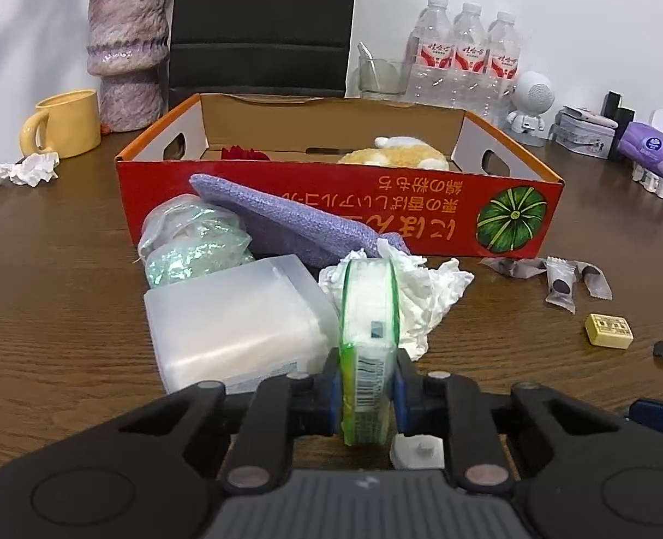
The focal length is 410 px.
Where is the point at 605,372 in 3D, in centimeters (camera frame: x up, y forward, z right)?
(-6.7, 20.8, 17.0)

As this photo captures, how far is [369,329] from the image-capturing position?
0.426ft

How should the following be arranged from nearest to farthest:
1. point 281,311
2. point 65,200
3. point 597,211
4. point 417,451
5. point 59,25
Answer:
point 417,451 < point 281,311 < point 65,200 < point 597,211 < point 59,25

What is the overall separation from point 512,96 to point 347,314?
0.666 m

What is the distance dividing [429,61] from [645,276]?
1.510 feet

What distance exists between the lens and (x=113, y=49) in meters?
0.457

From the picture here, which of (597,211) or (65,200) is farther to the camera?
(597,211)

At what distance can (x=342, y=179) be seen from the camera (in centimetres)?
26.1

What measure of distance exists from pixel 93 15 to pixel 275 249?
1.641ft

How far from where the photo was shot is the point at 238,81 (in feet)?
1.702

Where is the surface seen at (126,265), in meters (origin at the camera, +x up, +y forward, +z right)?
(0.002, 0.270, -0.149)

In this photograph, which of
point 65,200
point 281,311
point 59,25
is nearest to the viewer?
point 281,311

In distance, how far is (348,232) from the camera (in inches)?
8.59

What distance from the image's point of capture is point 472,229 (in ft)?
0.951

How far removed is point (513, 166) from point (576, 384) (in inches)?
8.80

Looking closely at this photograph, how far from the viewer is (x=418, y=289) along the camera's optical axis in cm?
20.2

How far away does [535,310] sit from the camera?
25.7 cm

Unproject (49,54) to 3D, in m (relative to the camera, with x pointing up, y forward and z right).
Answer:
(0.382, 0.537, -0.530)

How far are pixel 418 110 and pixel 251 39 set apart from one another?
25.1 centimetres

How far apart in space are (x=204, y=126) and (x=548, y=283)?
0.403 metres

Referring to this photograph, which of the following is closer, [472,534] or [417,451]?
[472,534]

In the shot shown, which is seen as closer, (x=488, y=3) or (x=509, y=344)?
(x=509, y=344)

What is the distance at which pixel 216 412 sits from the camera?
0.294ft
